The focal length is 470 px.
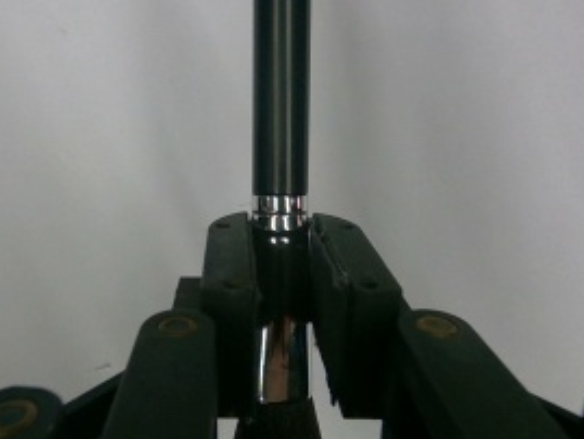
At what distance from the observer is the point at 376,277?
0.08 m

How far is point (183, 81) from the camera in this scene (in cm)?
15.3

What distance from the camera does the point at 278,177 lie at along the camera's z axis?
9.0 cm

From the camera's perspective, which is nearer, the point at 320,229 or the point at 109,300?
the point at 320,229

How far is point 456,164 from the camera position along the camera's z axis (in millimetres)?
168

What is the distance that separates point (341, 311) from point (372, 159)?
95 millimetres

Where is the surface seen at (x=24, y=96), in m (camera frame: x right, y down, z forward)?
(-0.088, -0.041, 0.146)

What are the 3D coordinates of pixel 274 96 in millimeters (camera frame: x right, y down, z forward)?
(-3, -22, 87)

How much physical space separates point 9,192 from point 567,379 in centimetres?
20.9

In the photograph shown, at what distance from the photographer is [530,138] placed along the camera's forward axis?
170 millimetres

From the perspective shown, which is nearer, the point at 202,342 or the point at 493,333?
the point at 202,342

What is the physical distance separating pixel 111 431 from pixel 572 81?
179 mm

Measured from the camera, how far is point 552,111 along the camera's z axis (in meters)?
0.17

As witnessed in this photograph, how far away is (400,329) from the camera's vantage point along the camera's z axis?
7.3cm

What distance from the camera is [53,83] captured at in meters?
0.15

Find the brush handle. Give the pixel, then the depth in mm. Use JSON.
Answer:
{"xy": [281, 85], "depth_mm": 86}

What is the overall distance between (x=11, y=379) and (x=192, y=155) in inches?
4.04

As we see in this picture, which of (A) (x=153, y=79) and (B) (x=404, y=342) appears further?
(A) (x=153, y=79)
